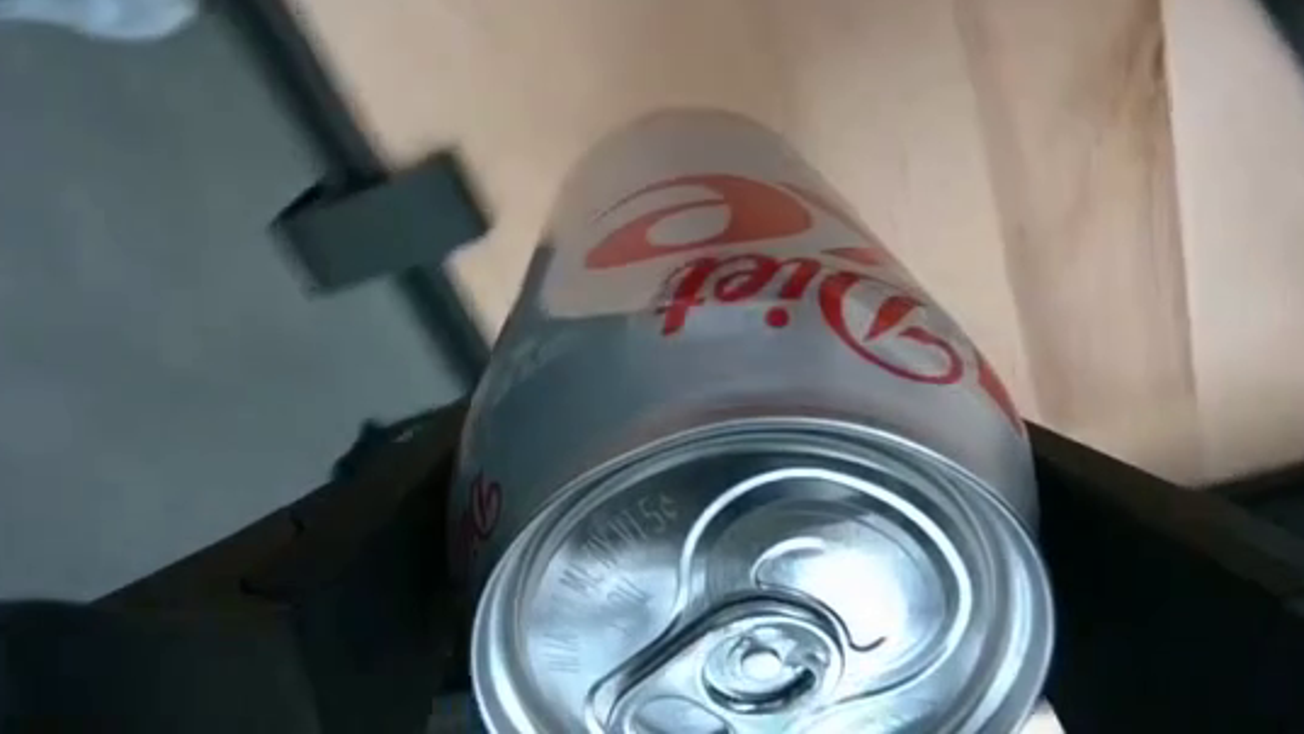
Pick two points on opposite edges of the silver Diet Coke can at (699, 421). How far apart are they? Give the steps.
Real size ≈ 5.8 cm
Edges: (465, 421), (1021, 421)
Apparent size = 1021 - 465 = 556 px
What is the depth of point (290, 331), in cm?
98.1
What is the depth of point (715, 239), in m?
0.09
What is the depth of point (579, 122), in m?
0.21
